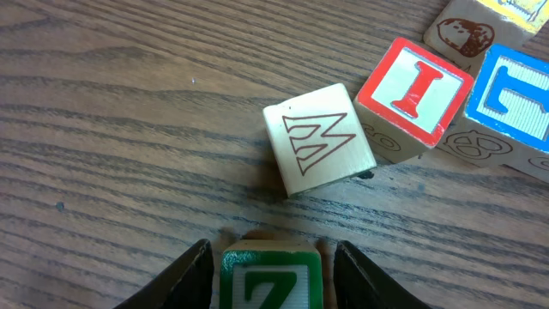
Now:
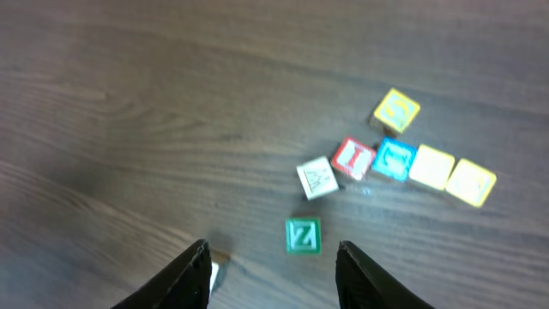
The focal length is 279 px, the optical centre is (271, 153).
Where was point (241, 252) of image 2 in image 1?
out of view
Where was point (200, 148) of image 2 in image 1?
[43, 72]
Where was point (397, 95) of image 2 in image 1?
out of view
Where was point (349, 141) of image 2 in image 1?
[403, 50]
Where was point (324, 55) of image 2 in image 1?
out of view
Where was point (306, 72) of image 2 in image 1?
out of view
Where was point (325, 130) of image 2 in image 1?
[329, 49]
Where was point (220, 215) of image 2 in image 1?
[68, 230]
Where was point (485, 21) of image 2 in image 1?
out of view
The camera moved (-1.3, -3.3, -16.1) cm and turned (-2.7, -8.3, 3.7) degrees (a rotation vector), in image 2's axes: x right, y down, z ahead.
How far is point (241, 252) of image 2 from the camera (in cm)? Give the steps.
Same point in image 1: out of view, so can't triangulate
Estimated depth ≈ 28.0 cm
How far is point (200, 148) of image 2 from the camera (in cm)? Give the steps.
Same point in image 1: (43, 72)
Lens distortion: small
Without the rotation = (43, 72) rotated by (2.7, 8.3, -3.7) degrees = (97, 79)
Disparity in x = 97 - 200 = -103 px
Pixels from centre = 97 - 271 = -174 px
Depth = (focal length · move right - pixels from centre · move ahead) / disparity = (279 · (-1.3) - (-174) · (-16.1)) / (-103) = (-362.7 - 2801.4) / (-103) = -3164.1 / (-103) = 30.7 cm
